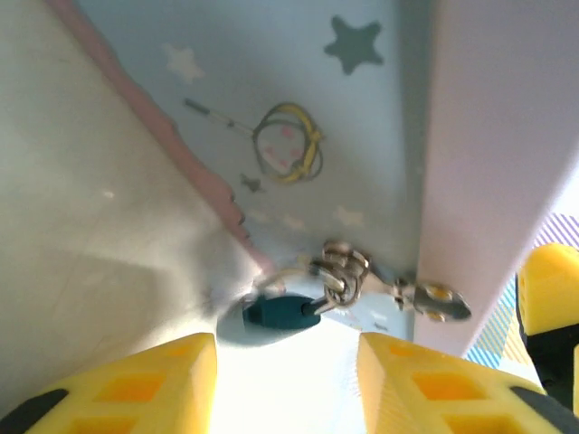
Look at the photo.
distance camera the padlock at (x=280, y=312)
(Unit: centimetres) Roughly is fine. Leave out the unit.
11
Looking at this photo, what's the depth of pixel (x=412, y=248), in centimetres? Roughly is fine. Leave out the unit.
7
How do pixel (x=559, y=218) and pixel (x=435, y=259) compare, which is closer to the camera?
pixel (x=435, y=259)
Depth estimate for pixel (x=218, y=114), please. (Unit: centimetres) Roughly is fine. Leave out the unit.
6
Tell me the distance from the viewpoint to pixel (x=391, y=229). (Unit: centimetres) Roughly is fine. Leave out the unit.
7
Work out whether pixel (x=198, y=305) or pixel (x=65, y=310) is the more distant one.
pixel (x=198, y=305)
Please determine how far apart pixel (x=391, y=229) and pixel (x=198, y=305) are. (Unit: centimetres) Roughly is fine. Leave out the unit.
7
